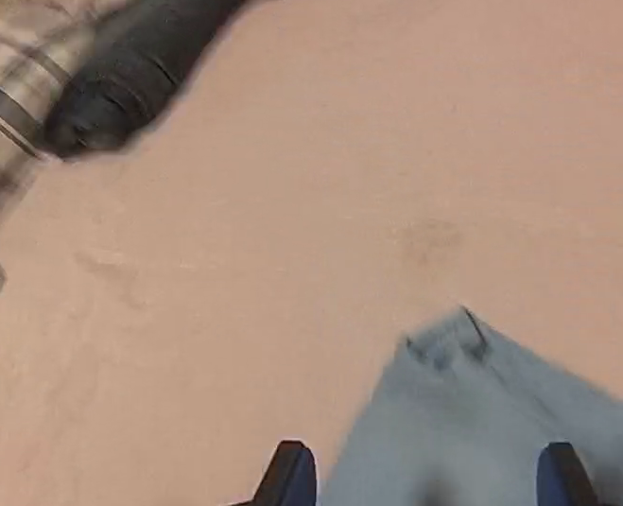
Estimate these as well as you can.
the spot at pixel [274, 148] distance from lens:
354 mm.
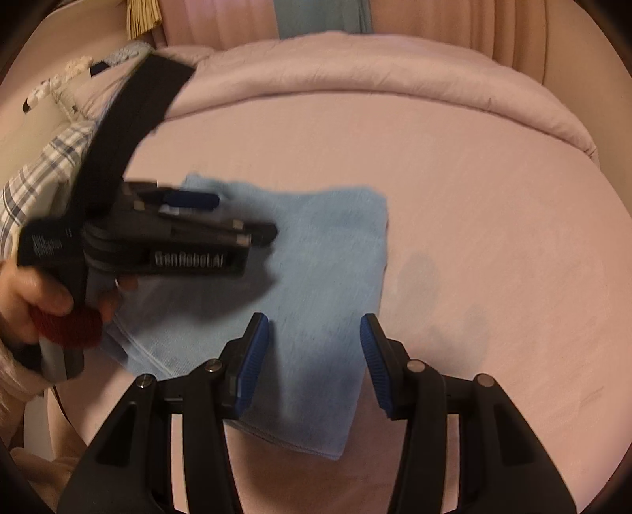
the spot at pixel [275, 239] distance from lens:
170 mm.
